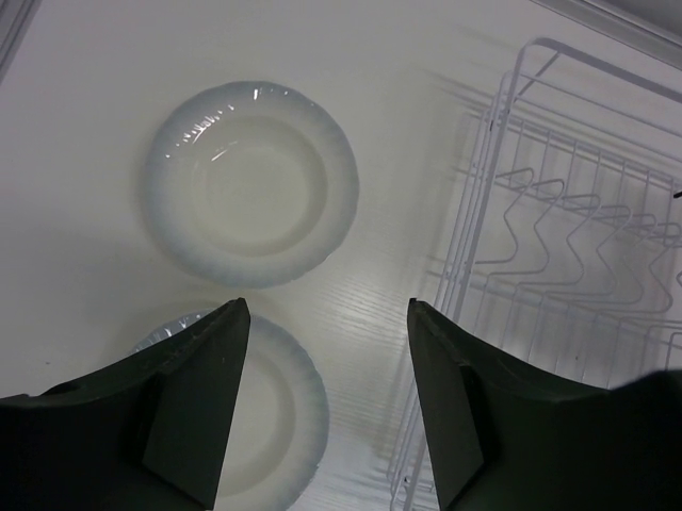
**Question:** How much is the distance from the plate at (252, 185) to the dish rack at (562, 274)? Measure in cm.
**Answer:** 32.7 centimeters or so.

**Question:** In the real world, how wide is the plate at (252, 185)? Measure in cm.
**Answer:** Something like 19.1 centimeters.

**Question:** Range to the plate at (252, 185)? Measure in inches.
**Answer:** About 15.2 inches.

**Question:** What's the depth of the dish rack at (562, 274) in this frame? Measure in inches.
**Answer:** Maybe 17.0 inches.

